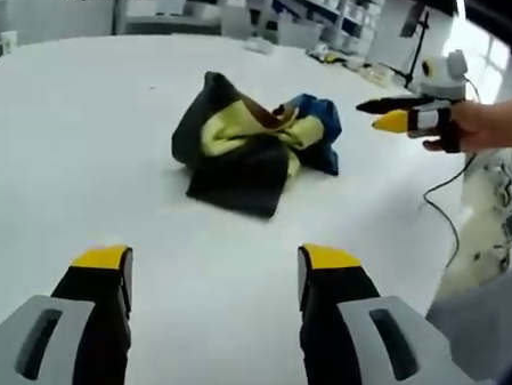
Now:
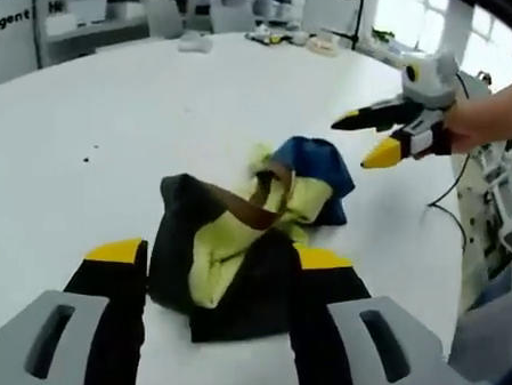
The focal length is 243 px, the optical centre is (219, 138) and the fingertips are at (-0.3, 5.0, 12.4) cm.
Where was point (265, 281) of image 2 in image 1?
[256, 165]
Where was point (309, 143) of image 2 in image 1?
[316, 99]
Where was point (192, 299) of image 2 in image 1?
[200, 143]
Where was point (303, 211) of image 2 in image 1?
[299, 137]
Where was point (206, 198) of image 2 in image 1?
[230, 88]
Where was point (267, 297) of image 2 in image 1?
[256, 185]
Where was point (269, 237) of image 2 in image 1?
[268, 138]
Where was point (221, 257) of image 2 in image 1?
[229, 135]
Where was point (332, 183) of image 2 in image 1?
[324, 122]
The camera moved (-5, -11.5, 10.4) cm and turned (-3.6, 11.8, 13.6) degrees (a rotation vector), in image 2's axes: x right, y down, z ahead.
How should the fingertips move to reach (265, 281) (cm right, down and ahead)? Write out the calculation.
Match in image 1: (256, 165)
Lens distortion: too large to triangulate
Depth ≈ 18.3 cm
Right of the camera ≈ 4.0 cm
Down from the camera ≈ 12.5 cm
Offset = (right, down, depth) - fingertips = (4.0, 12.5, 18.3) - (-0.3, 5.0, 12.4) = (4.3, 7.5, 5.9) cm
If I closed now, would that point be between the fingertips? no
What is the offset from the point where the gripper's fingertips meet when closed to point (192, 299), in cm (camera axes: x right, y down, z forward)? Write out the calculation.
Match in image 1: (200, 143)
Lens distortion: too large to triangulate
Depth ≈ 14.2 cm
Right of the camera ≈ -1.9 cm
Down from the camera ≈ 11.3 cm
Offset = (right, down, depth) - fingertips = (-1.9, 11.3, 14.2) - (-0.3, 5.0, 12.4) = (-1.6, 6.3, 1.8) cm
If I closed now, would that point be between the fingertips? no
